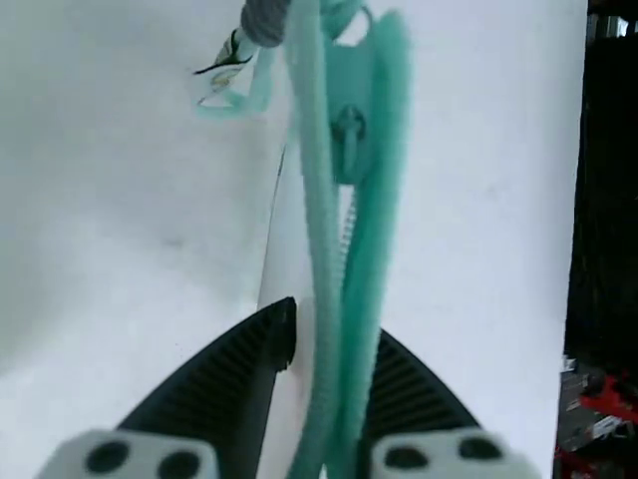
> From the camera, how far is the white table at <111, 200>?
It's about 26.4 centimeters away.
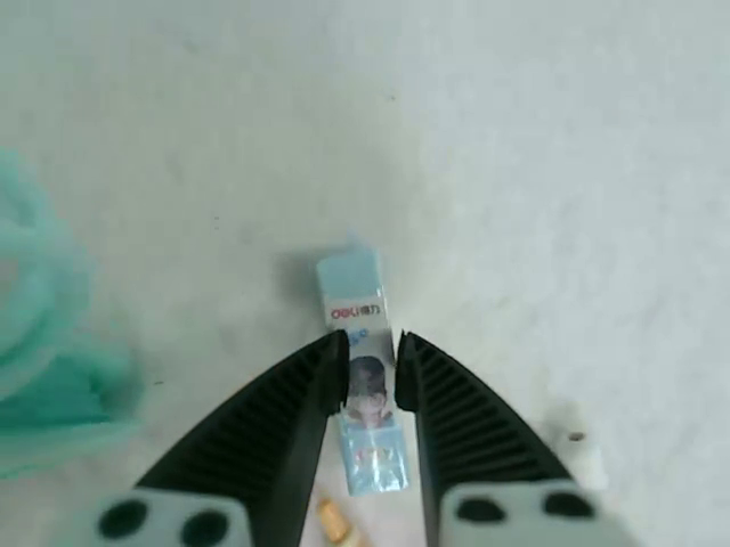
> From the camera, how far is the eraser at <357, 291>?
It's about 14.4 centimeters away.
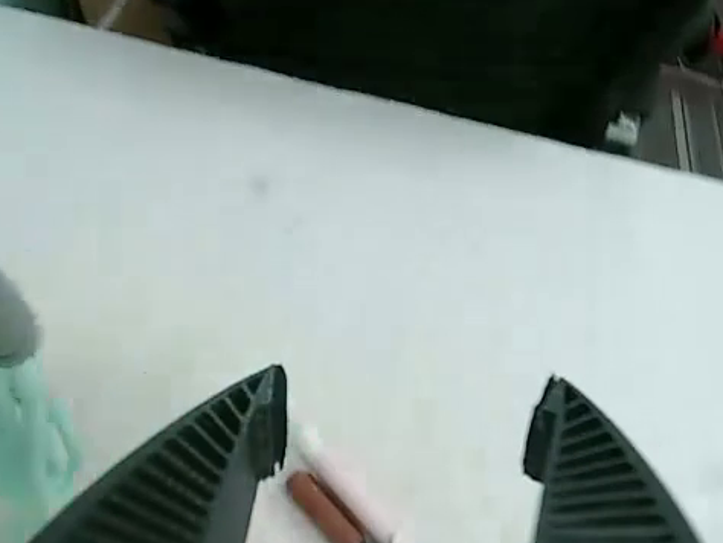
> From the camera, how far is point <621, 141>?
It's about 66.7 centimeters away.
